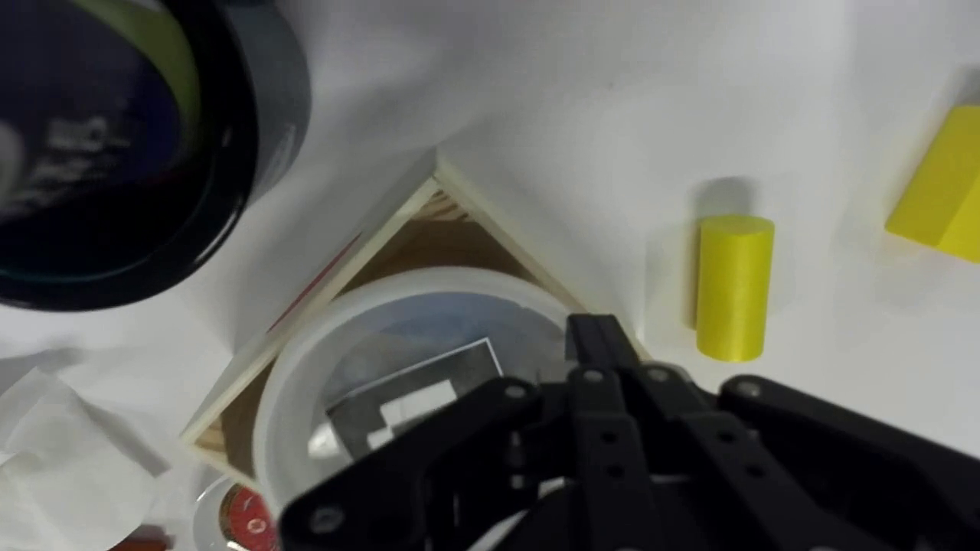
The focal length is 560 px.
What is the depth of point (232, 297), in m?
0.247
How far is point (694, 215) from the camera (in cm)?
25.4
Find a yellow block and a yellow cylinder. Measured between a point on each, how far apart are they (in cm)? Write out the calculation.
Yellow block: at (945, 183), depth ≈ 24.3 cm
Yellow cylinder: at (735, 291), depth ≈ 24.4 cm
Difference in the image plane ≈ 10.2 cm
Depth difference = 24.4 - 24.3 = 0.1 cm
Total distance = √(difference in the image plane² + depth difference²) = √(10.2² + 0.1²) = 10.2 cm
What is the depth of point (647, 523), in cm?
7.5
